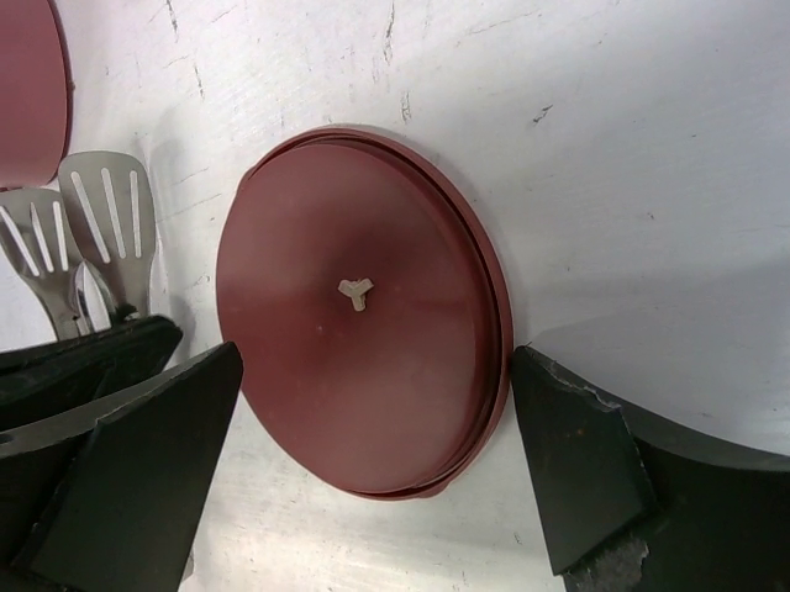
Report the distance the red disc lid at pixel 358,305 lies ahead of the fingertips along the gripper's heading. 2.3 cm
